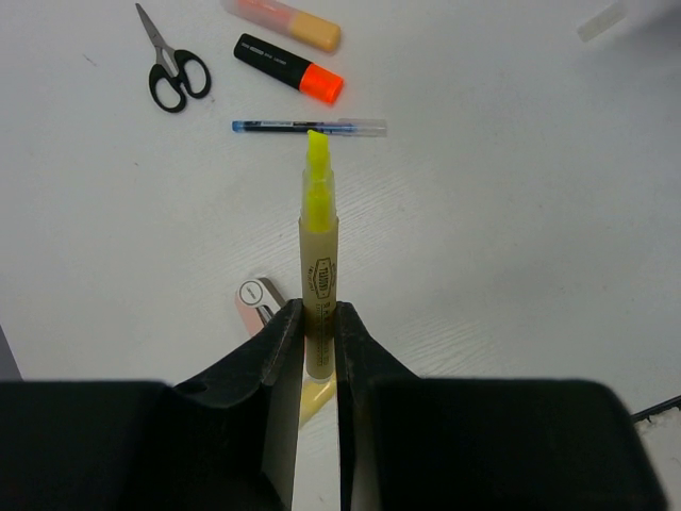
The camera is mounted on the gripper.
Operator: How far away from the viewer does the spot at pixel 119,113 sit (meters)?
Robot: Looks like 0.400 meters.
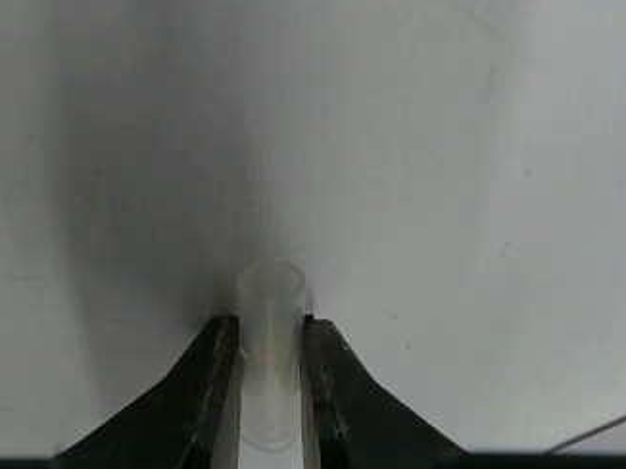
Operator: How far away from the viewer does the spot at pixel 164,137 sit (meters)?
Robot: Looks like 0.116 meters.
